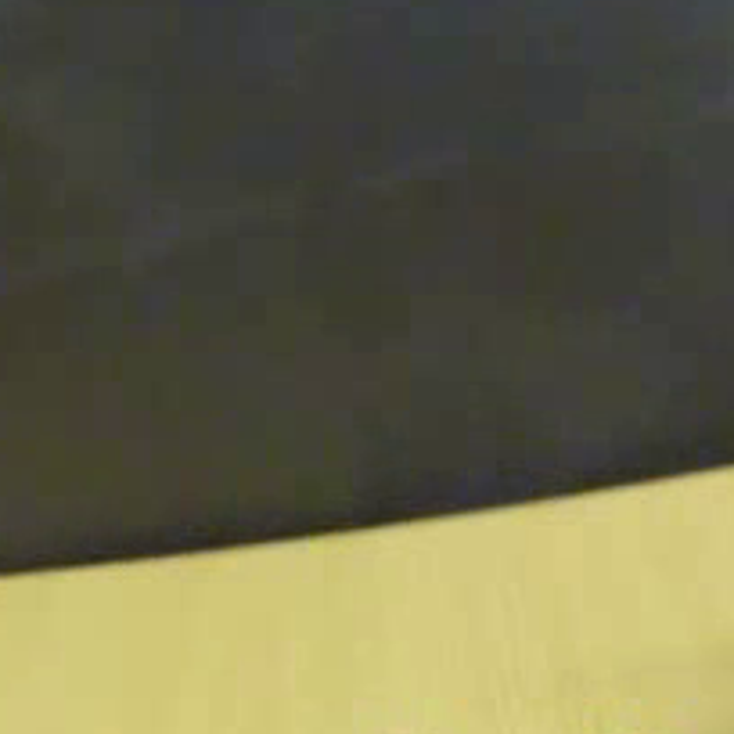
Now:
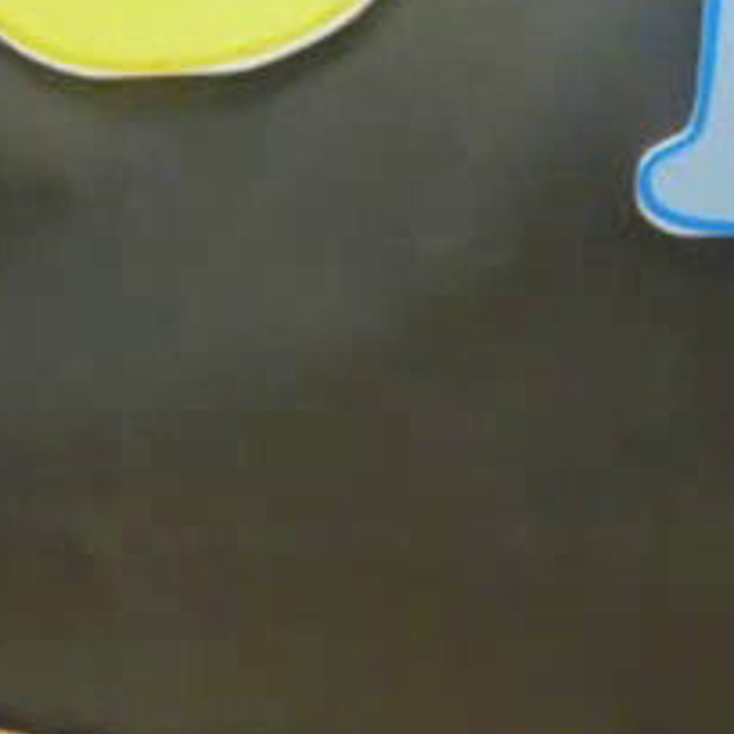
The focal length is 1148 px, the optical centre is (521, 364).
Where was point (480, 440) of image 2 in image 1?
[100, 151]
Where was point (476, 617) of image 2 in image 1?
[150, 346]
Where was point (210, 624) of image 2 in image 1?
out of view
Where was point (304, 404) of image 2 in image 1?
out of view
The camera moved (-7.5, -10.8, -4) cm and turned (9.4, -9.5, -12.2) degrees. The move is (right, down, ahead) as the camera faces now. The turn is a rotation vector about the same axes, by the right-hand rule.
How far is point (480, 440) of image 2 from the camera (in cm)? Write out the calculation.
Match in image 1: (100, 151)
Lens distortion: too large to triangulate
Depth ≈ 62.0 cm
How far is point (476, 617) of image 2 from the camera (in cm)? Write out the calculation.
Match in image 1: (150, 346)
Lens distortion: too large to triangulate
Depth ≈ 64.1 cm
